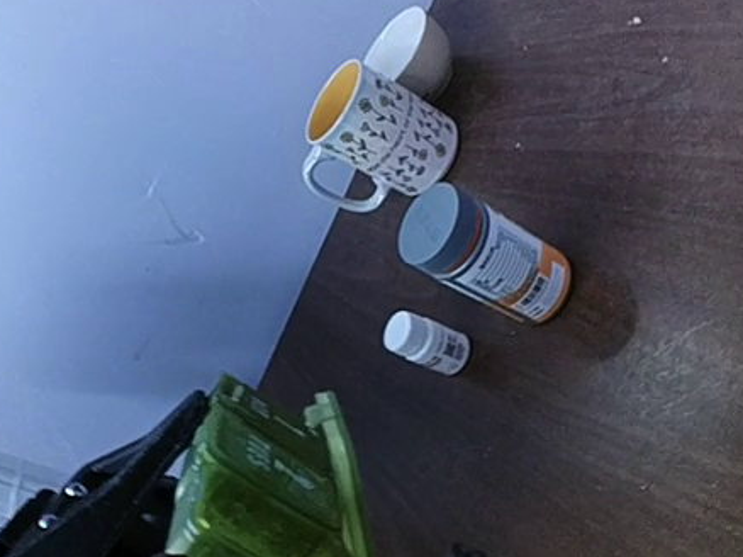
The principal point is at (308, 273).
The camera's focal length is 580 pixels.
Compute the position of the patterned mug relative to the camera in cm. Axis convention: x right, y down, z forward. (5.8, -12.3, 47.7)
